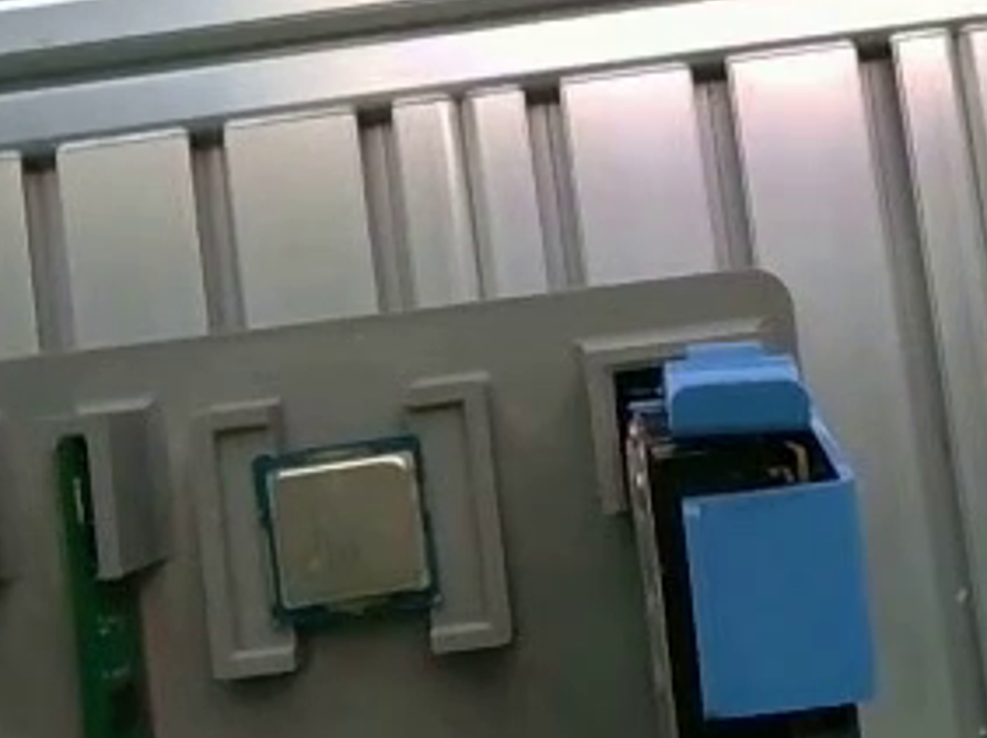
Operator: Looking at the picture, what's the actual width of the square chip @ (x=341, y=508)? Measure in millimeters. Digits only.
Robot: 35
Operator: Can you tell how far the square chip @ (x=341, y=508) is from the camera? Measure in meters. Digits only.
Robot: 0.297
